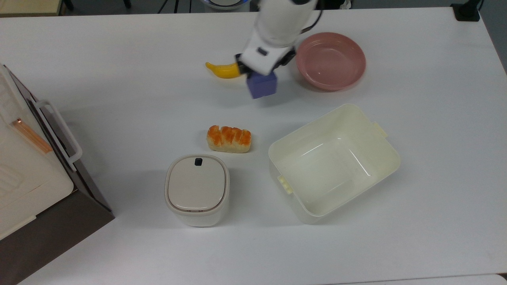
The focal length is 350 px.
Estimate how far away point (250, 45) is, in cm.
66.6
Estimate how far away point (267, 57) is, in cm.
66.7
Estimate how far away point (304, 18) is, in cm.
57.7
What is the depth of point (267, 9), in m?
0.586
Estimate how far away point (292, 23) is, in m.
0.583
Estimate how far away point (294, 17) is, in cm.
56.6
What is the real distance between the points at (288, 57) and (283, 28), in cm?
21.6
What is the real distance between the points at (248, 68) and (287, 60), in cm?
9.4
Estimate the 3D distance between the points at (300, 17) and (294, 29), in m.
0.033
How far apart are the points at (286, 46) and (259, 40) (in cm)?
5.2
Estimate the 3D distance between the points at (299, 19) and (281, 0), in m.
0.048
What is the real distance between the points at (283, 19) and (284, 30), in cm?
2.9
